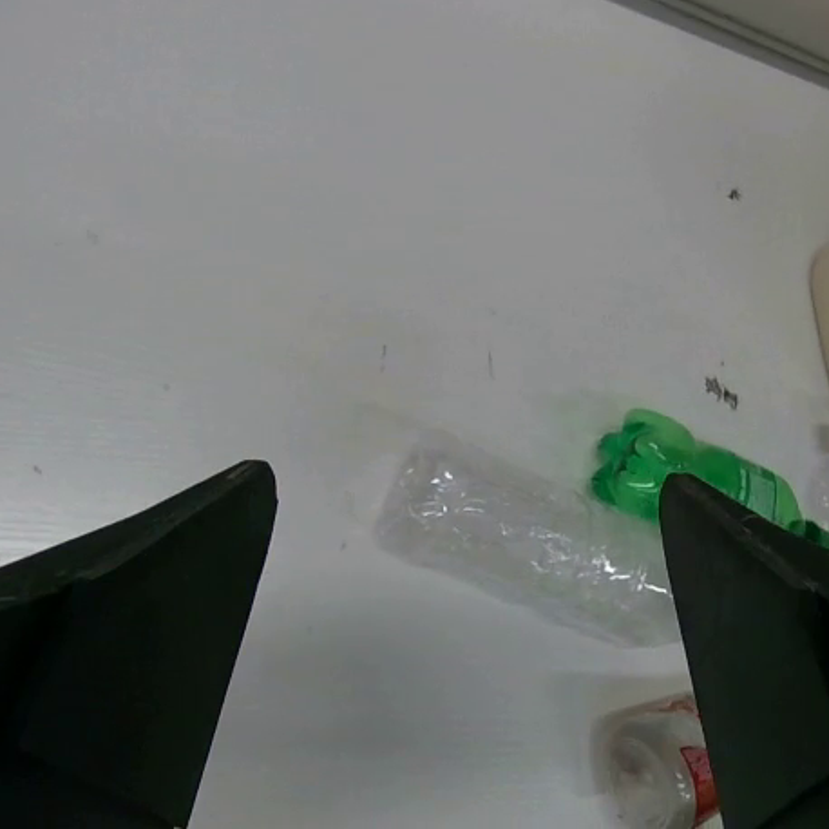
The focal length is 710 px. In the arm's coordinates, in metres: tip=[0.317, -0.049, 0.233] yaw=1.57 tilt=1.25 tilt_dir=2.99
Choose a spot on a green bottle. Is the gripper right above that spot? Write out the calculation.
Green bottle: pixel (650, 447)
Where the gripper would land: (288, 572)
Gap right in the image ~ 0.176 m
Gap up in the image ~ 0.071 m
Image right, in the arm's axes = (cos(yaw), sin(yaw)) = (cos(1.57), sin(1.57)) = (0.001, 1.000)
Image up, in the arm's axes = (-sin(yaw), cos(yaw)) = (-1.000, 0.001)
Move = gap right * image right + gap up * image up = 0.176 * (0.001, 1.000) + 0.071 * (-1.000, 0.001) = (-0.071, 0.176) m
Goal = tip + move = (0.317, -0.049) + (-0.071, 0.176) = (0.246, 0.127) m
Distance to move = sqrt((-0.071)**2 + 0.176**2) = 0.190 m
Lined up (within 0.02 m)? 0.190 >= 0.02, so no
